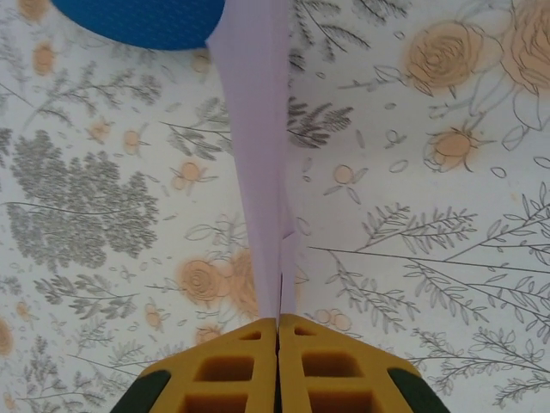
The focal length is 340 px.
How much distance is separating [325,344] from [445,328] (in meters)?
0.115

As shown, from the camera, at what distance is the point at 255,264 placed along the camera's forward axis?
0.193 m

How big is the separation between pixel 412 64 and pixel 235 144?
3.74 inches

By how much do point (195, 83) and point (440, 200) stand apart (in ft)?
0.464

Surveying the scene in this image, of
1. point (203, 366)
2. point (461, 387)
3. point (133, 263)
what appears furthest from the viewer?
point (133, 263)

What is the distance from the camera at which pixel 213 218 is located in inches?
7.85

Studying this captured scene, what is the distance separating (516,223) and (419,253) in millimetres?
41

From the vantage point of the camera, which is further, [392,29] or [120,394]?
[120,394]

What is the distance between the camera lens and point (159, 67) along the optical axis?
19.7cm

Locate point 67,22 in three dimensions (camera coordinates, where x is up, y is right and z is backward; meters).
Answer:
(0.120, -0.133, -0.219)

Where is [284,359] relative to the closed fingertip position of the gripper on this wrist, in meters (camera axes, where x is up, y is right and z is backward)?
(0.005, 0.001, 0.026)

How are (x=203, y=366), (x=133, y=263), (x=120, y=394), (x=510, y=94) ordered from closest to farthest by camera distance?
(x=203, y=366)
(x=510, y=94)
(x=133, y=263)
(x=120, y=394)

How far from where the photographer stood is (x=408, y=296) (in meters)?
0.163

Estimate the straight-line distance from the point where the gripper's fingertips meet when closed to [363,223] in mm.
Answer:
89

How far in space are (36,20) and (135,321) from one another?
0.716 feet

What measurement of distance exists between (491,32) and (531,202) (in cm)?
7.1

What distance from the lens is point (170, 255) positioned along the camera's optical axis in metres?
0.216

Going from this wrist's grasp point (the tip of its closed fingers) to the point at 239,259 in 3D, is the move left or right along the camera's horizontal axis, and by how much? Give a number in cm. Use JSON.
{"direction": "left", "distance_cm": 2.1}

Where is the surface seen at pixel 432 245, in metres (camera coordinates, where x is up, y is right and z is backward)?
(-0.018, 0.075, -0.156)

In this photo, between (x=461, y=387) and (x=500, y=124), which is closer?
(x=500, y=124)

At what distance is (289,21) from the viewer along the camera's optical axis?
0.539 feet

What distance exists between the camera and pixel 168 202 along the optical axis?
210 millimetres

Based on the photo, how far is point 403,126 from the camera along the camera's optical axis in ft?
0.500

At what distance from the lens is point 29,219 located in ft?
0.874

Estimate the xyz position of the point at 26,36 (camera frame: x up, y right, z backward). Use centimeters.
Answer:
(11.9, -17.2, -23.5)

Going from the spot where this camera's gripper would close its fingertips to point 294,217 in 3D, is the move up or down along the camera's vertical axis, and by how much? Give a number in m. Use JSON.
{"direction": "up", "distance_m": 0.029}
